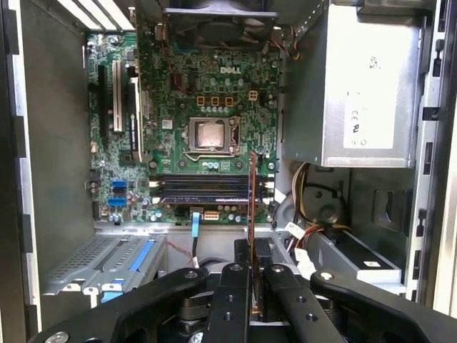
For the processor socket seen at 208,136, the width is 46 mm.
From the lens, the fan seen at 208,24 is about 248 mm away.
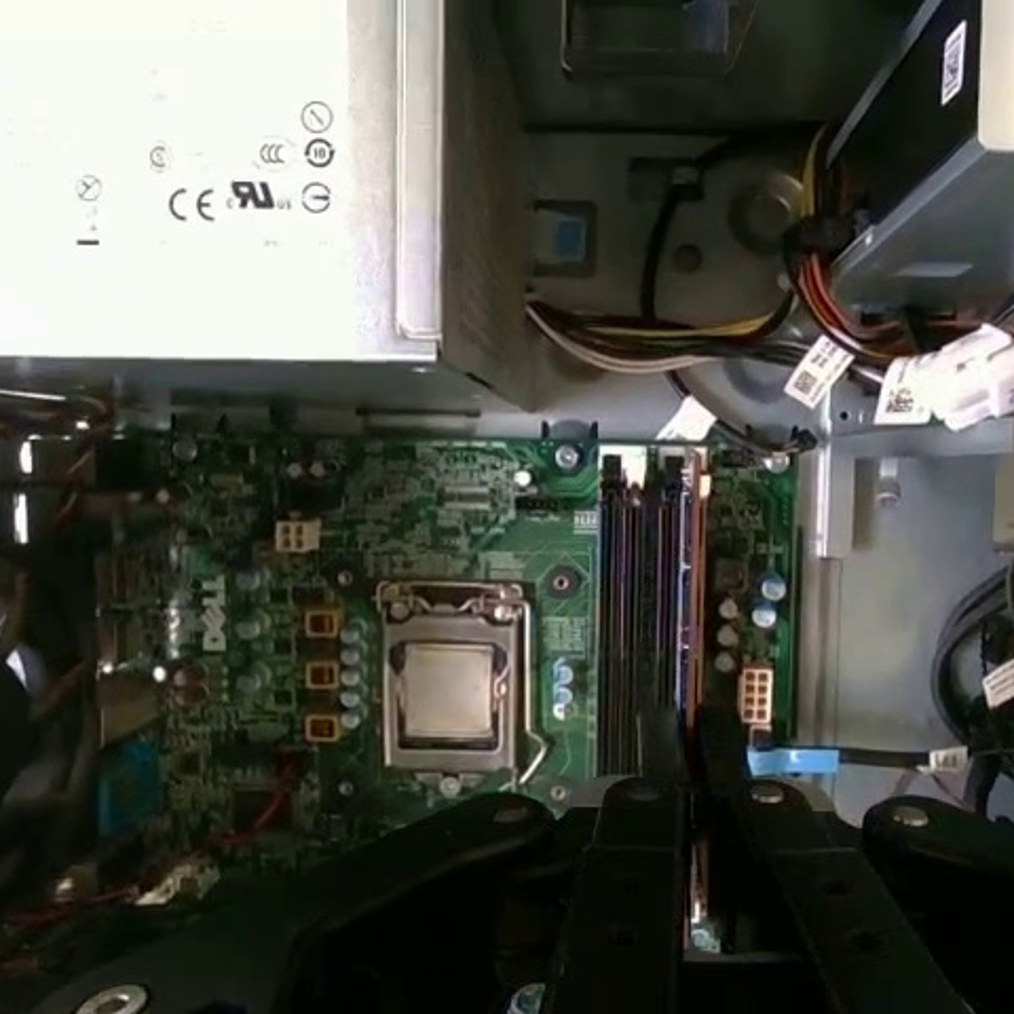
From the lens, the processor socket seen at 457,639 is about 288 mm away.
